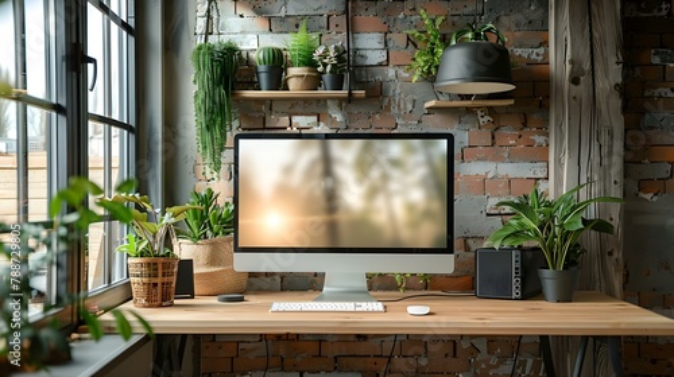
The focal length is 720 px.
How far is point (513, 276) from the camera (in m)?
2.586
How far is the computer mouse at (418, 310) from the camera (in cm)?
225.8
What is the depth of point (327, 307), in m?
2.350
